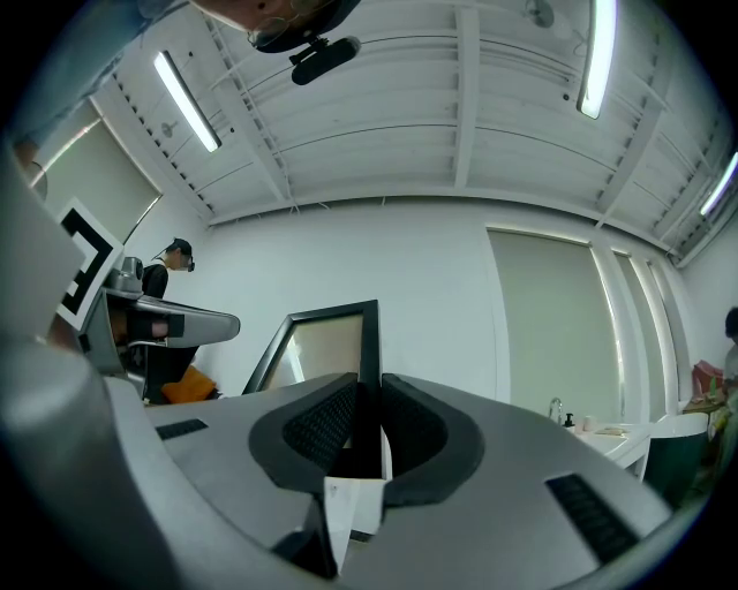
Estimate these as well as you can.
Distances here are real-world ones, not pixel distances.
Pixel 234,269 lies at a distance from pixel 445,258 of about 2.18 metres.
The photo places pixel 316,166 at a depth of 1.56 metres.
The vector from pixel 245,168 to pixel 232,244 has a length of 1.01 metres.
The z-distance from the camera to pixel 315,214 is 1.83 metres.
